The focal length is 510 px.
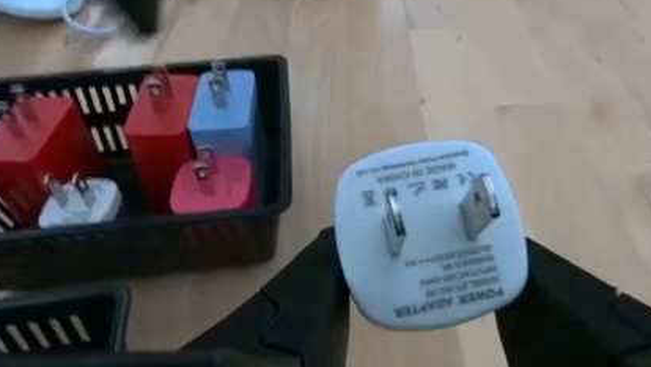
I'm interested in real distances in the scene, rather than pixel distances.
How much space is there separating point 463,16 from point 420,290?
364 mm

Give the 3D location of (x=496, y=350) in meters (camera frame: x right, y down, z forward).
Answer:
(0.070, 0.068, 0.206)

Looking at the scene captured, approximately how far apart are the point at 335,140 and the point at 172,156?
3.95 inches

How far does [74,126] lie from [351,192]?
0.671 feet

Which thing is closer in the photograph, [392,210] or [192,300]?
[392,210]

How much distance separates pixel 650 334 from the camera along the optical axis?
59 millimetres

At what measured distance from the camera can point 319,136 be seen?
307mm

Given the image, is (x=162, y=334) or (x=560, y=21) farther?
(x=560, y=21)

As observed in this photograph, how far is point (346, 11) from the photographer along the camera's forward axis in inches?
16.16

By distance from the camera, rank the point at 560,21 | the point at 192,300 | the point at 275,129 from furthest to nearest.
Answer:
the point at 560,21 > the point at 275,129 > the point at 192,300

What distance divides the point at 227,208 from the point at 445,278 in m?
0.151

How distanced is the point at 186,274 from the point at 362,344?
0.089 m

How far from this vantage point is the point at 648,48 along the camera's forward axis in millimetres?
351

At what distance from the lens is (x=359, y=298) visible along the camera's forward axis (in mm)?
81

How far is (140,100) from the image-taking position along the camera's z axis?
24.3 centimetres

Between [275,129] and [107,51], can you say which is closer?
[275,129]

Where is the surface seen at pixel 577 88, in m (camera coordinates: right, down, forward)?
(0.168, -0.063, 0.322)

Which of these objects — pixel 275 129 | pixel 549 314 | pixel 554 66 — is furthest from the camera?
pixel 554 66

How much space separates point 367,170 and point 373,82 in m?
0.264

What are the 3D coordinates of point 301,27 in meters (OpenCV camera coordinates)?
(-0.019, -0.123, 0.398)

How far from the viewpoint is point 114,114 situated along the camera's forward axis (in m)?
0.279

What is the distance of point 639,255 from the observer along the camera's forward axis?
230 mm

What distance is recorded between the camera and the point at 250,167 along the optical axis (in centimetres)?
23.3
